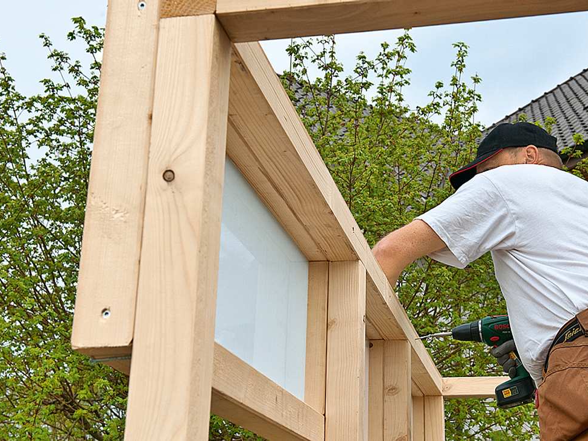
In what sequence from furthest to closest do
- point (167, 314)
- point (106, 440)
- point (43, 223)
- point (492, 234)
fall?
point (43, 223), point (106, 440), point (492, 234), point (167, 314)

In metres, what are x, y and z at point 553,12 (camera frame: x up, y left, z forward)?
(0.32, -0.40, 1.17)

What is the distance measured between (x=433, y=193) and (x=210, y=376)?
478cm

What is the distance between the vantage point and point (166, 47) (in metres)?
1.21

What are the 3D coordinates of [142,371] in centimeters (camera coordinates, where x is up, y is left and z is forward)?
(-20, 21, 105)

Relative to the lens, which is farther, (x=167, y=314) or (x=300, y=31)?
(x=300, y=31)

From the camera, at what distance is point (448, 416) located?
5.17m

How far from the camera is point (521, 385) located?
2.60 metres

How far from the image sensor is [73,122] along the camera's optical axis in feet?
17.3

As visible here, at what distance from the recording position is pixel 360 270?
2264mm

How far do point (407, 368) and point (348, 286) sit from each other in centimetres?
87

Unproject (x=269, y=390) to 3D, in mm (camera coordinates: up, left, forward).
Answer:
(-348, 51, 1593)

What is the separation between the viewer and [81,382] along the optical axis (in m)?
4.75

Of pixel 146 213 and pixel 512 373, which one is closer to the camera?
pixel 146 213

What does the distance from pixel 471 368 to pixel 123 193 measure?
15.0 feet

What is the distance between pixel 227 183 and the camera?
5.19 ft

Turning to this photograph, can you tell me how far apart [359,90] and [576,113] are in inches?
159

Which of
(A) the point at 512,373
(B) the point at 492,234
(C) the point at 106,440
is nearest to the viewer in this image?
(B) the point at 492,234

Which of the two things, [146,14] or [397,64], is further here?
[397,64]

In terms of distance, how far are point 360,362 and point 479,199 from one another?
573 millimetres

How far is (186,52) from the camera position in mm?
1197

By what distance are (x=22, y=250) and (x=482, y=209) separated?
363cm

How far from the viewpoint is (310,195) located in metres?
1.88
